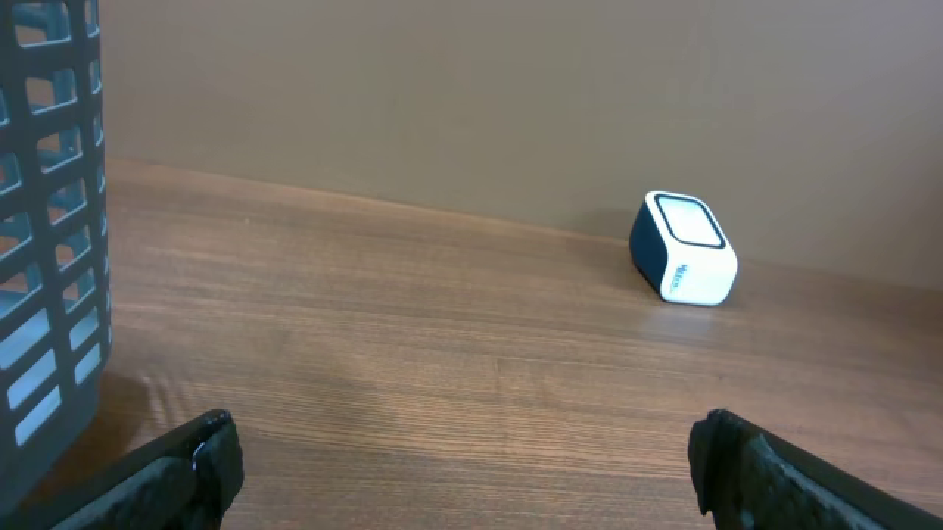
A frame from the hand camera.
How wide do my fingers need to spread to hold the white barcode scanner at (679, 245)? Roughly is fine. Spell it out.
Twelve centimetres.
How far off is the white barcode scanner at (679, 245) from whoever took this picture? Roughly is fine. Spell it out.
Fifty-two centimetres.
